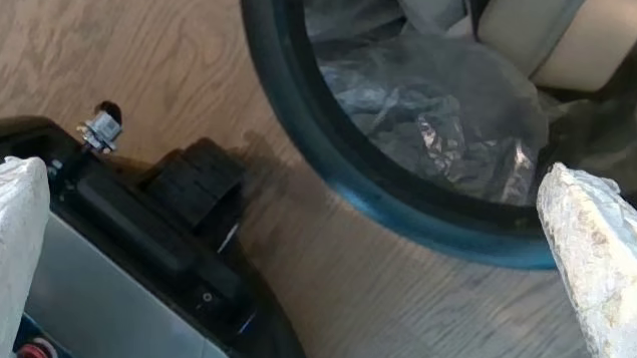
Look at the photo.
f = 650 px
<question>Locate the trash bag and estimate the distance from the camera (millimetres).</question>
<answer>(430, 112), 266 millimetres</answer>
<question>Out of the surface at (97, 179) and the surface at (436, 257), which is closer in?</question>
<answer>The surface at (97, 179)</answer>
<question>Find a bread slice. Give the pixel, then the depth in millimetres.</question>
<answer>Bread slice not found</answer>
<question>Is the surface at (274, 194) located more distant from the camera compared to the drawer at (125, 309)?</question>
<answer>No drawer in this image</answer>
